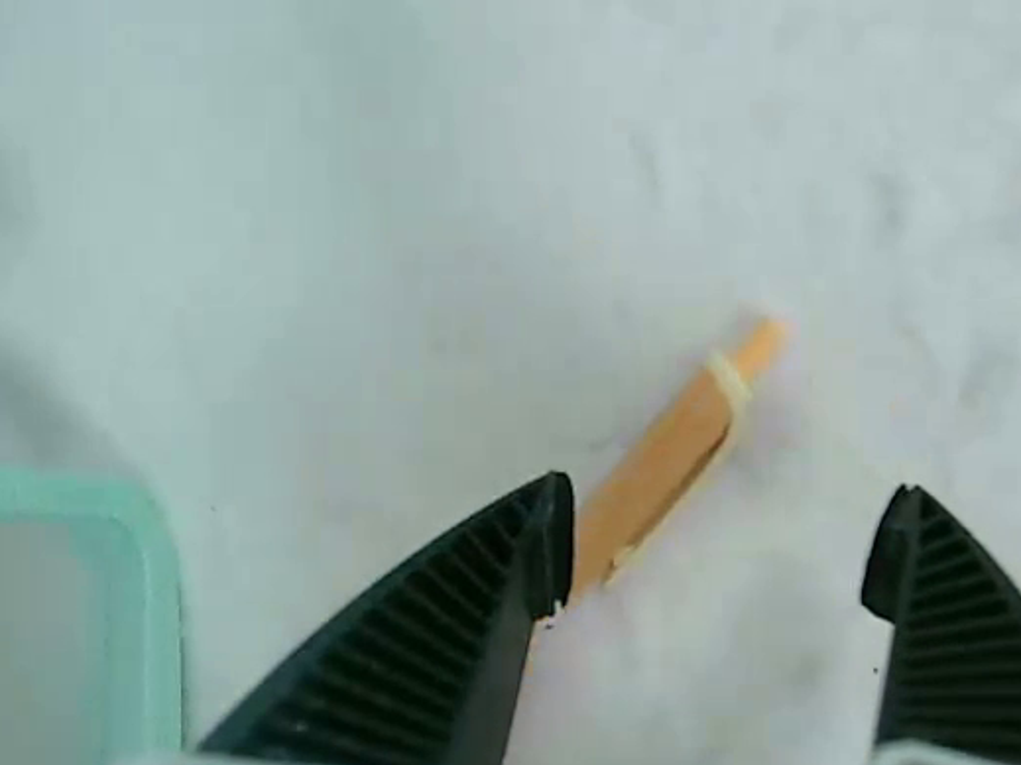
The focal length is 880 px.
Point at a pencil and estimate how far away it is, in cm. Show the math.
Location: (675, 449)
Edge pixels: (642, 435), (696, 481)
Span in the image = √((696 - 642)² + (481 - 435)²) = 71 px
Physical span ≈ 1.4 cm
Depth = focal length · physical span / span in the image = 880 · 1.4 / 71 = 17.4 cm
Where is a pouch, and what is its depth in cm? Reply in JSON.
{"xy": [91, 581], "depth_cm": 21.8}
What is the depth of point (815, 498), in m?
0.166
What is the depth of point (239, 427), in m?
0.209
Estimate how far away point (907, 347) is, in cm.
16.0
